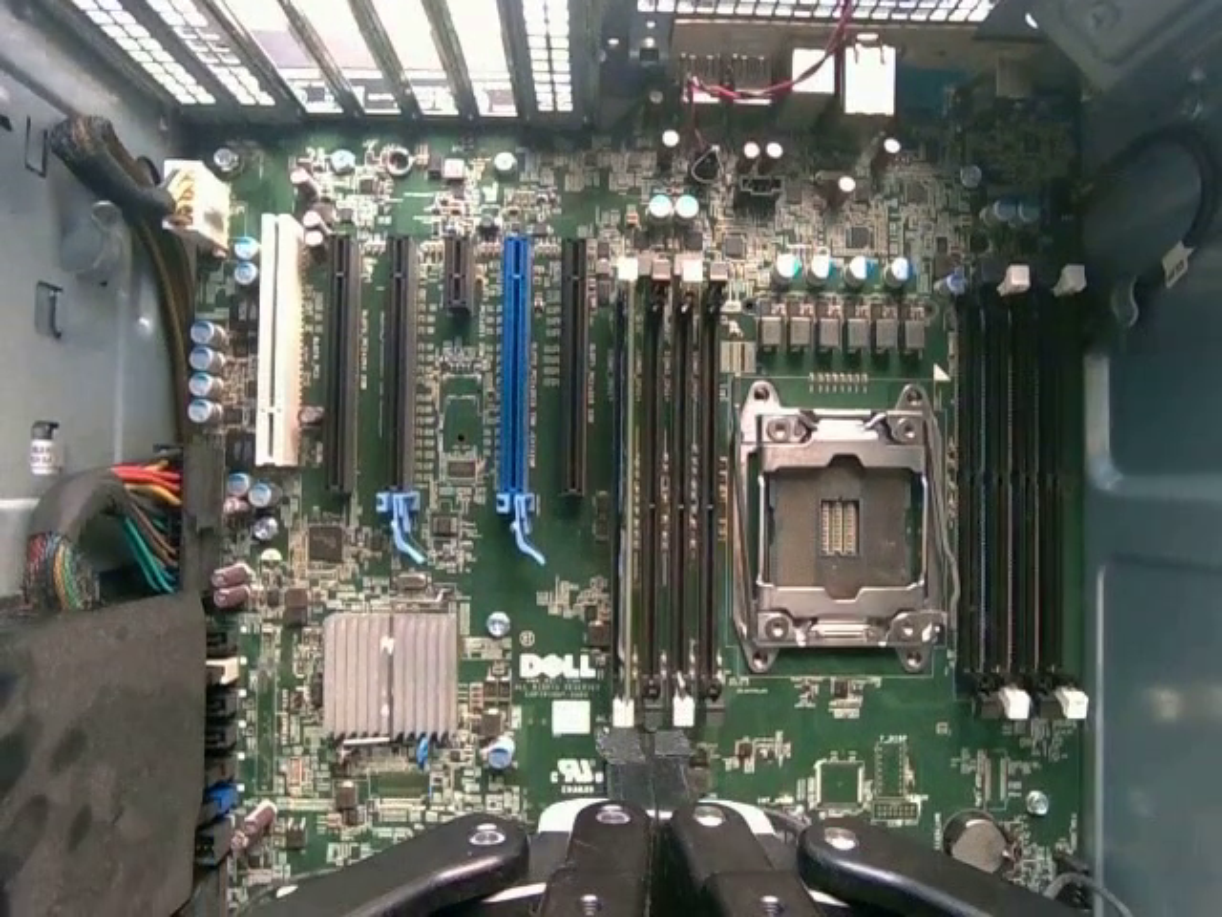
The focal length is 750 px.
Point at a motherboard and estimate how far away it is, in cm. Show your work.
Position in the image: (652, 447)
Edges: (225, 504), (1079, 490)
Span in pixels = √((1079 - 225)² + (504 - 490)²) = 854 px
Real span ≈ 30.6 cm
Distance = focal length · real span / span in pixels = 750 · 30.6 / 854 = 26.9 cm
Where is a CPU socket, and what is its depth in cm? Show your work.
Position in the image: (833, 482)
Edges: (841, 409), (841, 646)
Span in pixels = 646 - 409 = 237 px
Real span ≈ 8.5 cm
Distance = focal length · real span / span in pixels = 750 · 8.5 / 237 = 26.9 cm
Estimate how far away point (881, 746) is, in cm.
27.2
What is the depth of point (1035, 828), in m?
0.273
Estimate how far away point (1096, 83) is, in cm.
23.1
